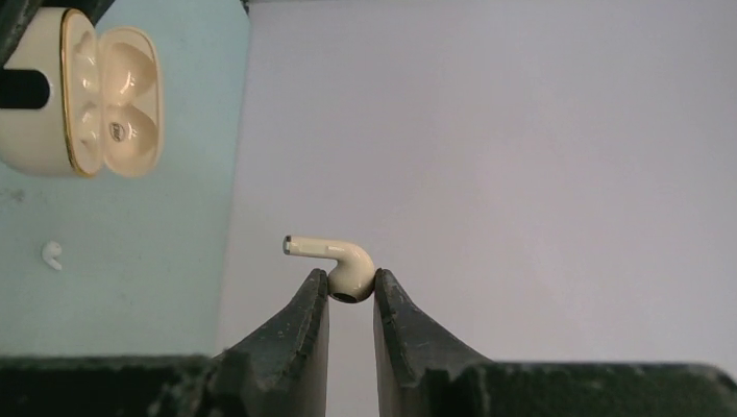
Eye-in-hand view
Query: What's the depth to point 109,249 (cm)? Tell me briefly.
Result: The estimated depth of point 109,249 from the camera is 47.9 centimetres.
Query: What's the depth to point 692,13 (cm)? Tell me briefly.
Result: The estimated depth of point 692,13 from the camera is 84.4 centimetres.
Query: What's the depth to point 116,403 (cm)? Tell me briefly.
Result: The estimated depth of point 116,403 from the camera is 3.1 centimetres.
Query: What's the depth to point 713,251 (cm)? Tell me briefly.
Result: The estimated depth of point 713,251 from the camera is 73.1 centimetres.
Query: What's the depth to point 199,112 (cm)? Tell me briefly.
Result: The estimated depth of point 199,112 from the camera is 68.8 centimetres.
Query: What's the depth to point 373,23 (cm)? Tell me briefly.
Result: The estimated depth of point 373,23 from the camera is 89.6 centimetres.
